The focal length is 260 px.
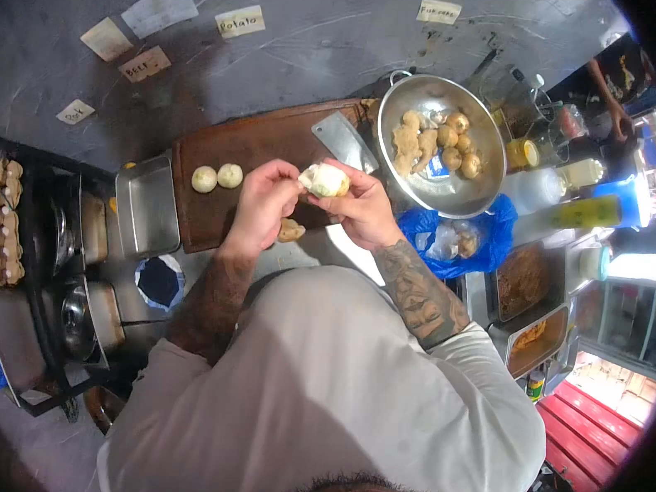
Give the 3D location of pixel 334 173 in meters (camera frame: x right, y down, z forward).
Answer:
(0.010, -0.091, 0.314)

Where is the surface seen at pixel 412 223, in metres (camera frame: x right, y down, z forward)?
(0.176, -0.045, 0.506)

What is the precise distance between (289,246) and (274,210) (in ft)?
1.013

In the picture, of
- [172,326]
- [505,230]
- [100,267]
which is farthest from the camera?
[100,267]

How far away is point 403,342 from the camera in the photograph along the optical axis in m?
0.307

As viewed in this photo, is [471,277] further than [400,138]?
Yes

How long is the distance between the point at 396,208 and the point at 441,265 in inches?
6.96

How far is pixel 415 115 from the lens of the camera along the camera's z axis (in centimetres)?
52.5

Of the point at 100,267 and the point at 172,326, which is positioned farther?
the point at 100,267

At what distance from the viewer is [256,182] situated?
0.309 meters

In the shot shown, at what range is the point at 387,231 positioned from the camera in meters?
0.342

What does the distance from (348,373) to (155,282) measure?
585 mm

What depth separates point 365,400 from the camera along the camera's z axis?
0.700 ft

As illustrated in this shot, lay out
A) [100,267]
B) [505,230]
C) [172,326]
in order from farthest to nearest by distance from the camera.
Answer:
[100,267]
[505,230]
[172,326]

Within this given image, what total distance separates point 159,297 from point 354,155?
0.624m

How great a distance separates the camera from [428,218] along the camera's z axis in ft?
1.590

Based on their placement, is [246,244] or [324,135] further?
[324,135]

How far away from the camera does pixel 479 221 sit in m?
0.583

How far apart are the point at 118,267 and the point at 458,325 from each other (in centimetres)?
84.0

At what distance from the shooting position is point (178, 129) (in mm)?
524

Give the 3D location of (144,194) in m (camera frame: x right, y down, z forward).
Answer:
(-0.492, -0.138, 0.545)

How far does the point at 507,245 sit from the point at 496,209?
98 millimetres

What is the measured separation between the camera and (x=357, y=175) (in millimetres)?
334
